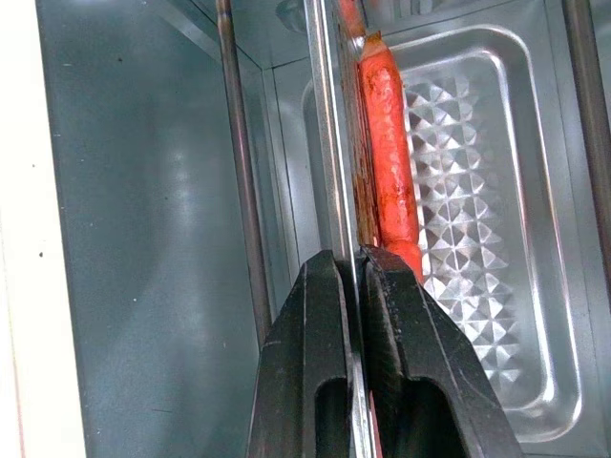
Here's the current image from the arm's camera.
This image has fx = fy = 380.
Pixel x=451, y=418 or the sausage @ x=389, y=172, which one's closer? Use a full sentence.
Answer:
Comparing how far the sausage @ x=389, y=172 and pixel x=451, y=418 are from the camera, the nearer is pixel x=451, y=418.
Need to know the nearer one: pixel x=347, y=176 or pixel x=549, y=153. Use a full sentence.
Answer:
Between pixel x=347, y=176 and pixel x=549, y=153, the lens is nearest to pixel x=347, y=176.
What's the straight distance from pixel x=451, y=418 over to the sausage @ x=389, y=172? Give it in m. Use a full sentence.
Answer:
The sausage @ x=389, y=172 lies at a distance from pixel x=451, y=418 of about 0.123 m.
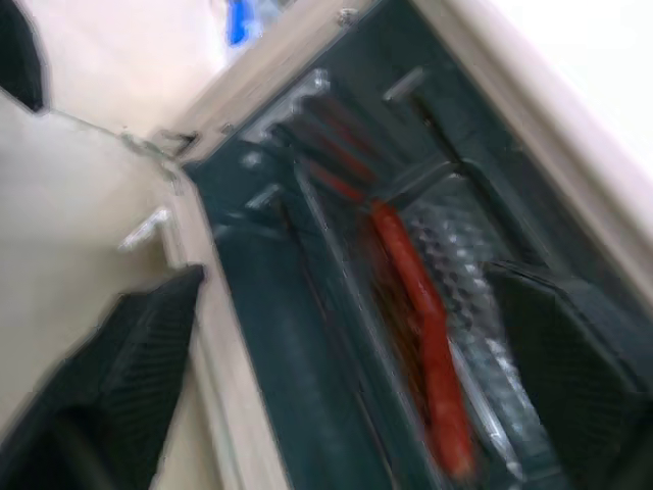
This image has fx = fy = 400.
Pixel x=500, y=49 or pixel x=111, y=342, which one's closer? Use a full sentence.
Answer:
Comparing how far pixel x=111, y=342 and pixel x=500, y=49 are from the camera, the nearer is pixel x=111, y=342.
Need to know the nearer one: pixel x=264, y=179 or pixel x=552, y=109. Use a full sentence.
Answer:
Between pixel x=264, y=179 and pixel x=552, y=109, the lens is nearest to pixel x=552, y=109.
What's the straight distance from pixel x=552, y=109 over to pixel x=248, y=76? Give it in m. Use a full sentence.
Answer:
Pixel x=248, y=76 lies at a distance from pixel x=552, y=109 of about 0.141 m.
